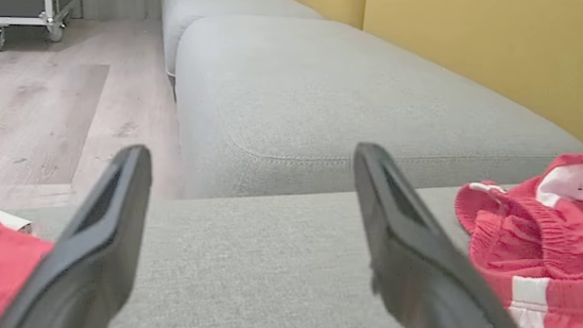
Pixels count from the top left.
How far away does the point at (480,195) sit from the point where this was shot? Somewhere near 41.0 cm.
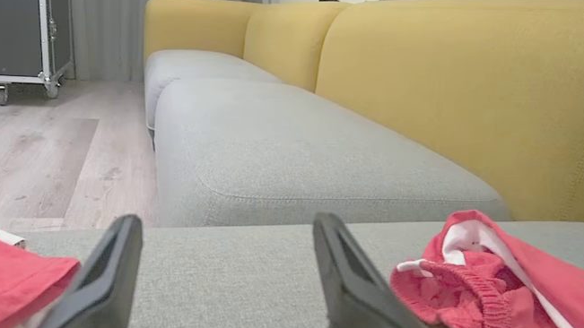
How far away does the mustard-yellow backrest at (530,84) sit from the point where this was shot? Somewhere near 84.2 cm.
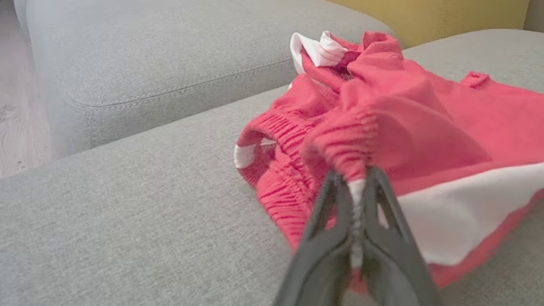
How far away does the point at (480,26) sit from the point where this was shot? Somewhere near 69.3 cm.
